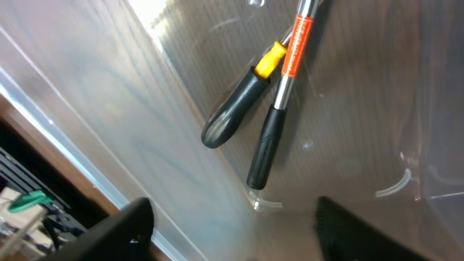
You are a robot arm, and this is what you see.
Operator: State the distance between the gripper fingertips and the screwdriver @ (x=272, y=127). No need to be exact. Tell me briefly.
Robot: Roughly 4 inches.
